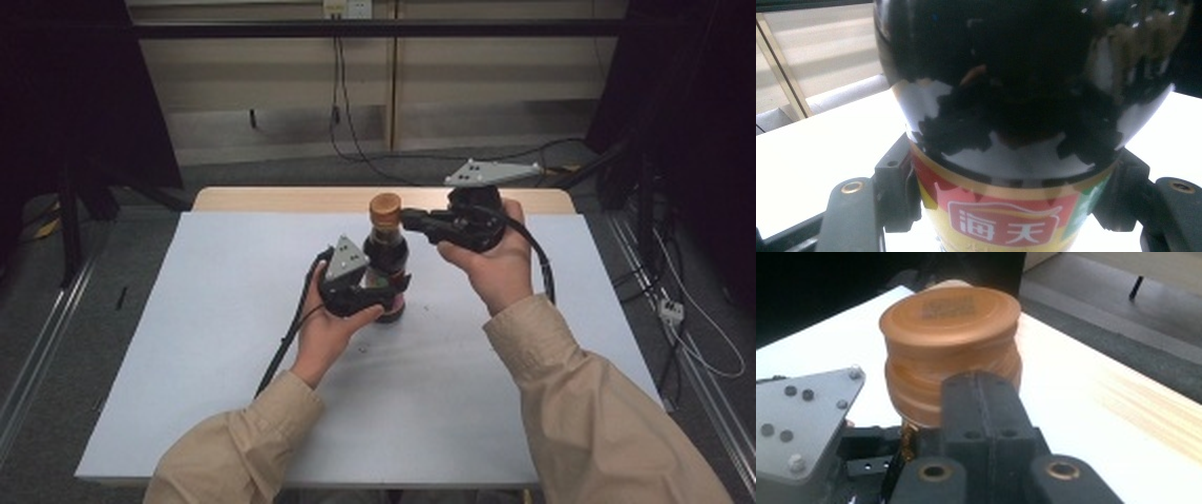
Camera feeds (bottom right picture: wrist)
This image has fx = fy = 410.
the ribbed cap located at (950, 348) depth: 0.118 m
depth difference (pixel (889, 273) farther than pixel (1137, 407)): 0.819 m
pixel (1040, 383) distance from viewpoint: 0.455 m
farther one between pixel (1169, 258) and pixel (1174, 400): Pixel (1169, 258)
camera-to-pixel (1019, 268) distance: 1.477 m
